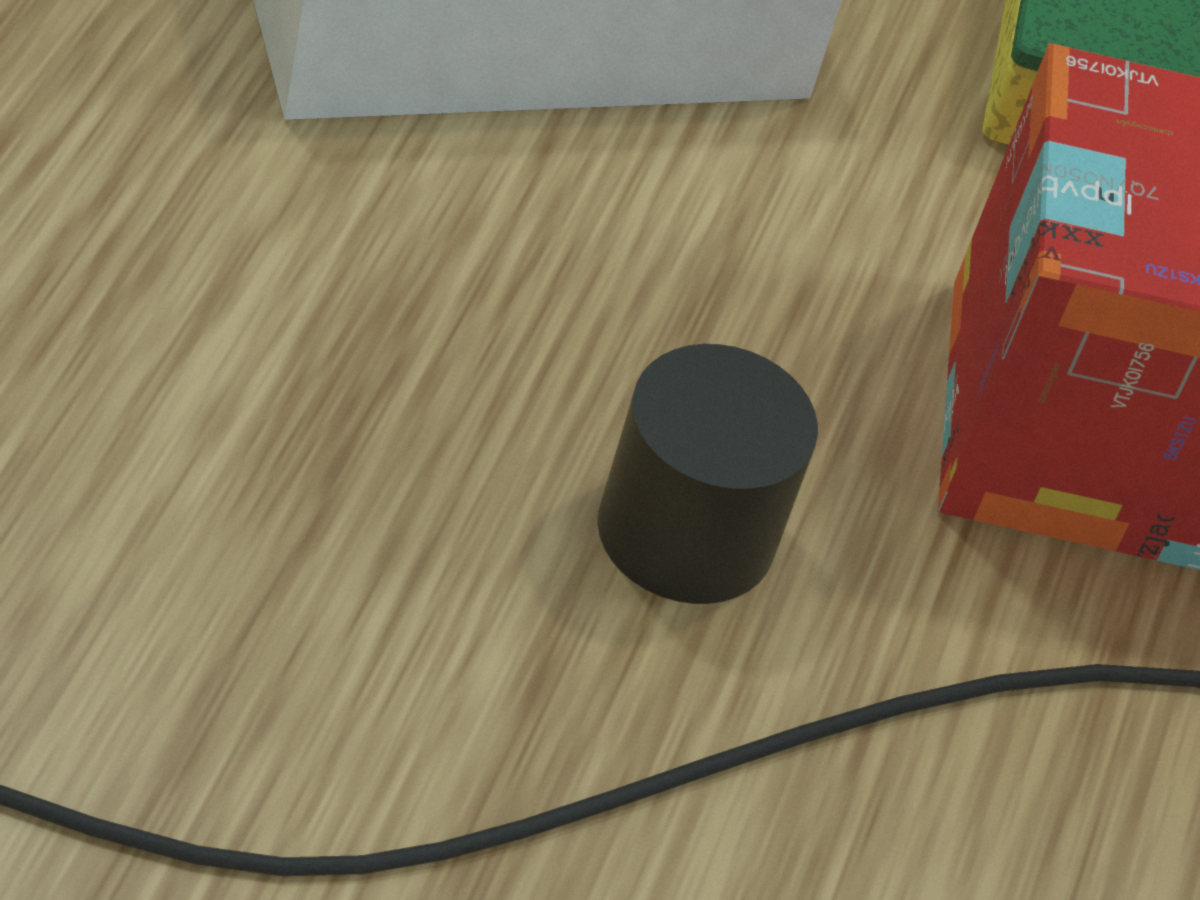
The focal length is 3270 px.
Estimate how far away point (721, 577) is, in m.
0.65
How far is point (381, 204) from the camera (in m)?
0.70
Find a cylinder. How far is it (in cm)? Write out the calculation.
Location: (706, 473)
Opposite edges: (670, 599), (745, 350)
Span in pixels = √((745 − 670)² + (599 − 350)²) = 260 px
True span ≈ 5.1 cm
Depth = focal length × true span ÷ span in pixels = 3270 × 5.1 ÷ 260 = 64.1 cm
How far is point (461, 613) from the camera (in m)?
0.64
